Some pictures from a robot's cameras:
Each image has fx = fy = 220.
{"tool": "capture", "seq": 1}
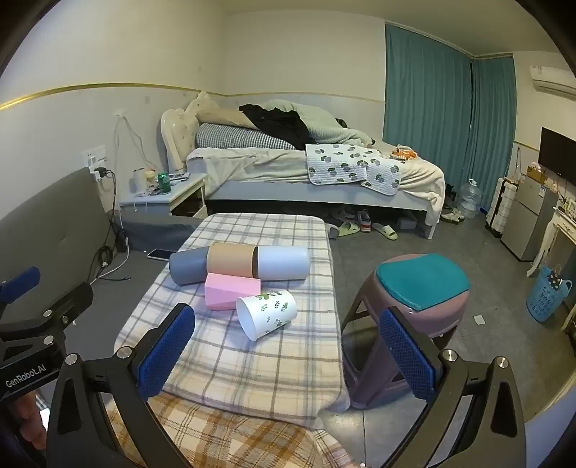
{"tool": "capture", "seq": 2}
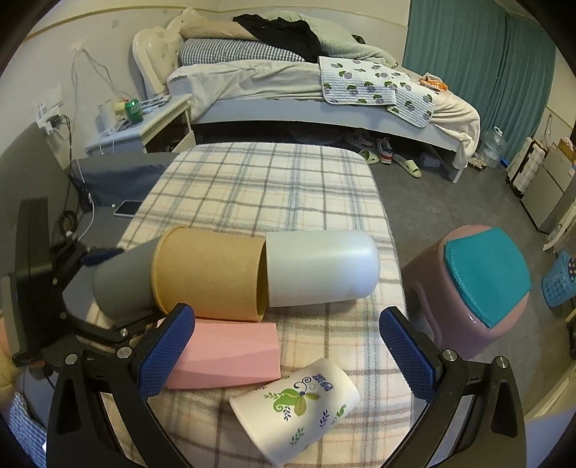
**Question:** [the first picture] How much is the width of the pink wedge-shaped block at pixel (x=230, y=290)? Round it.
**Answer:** 6 centimeters

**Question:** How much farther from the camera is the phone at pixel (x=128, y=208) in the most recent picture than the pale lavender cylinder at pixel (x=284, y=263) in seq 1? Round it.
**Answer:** 15 centimeters

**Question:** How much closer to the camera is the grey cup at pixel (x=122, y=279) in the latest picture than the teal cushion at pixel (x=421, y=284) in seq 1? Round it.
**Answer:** 34 centimeters

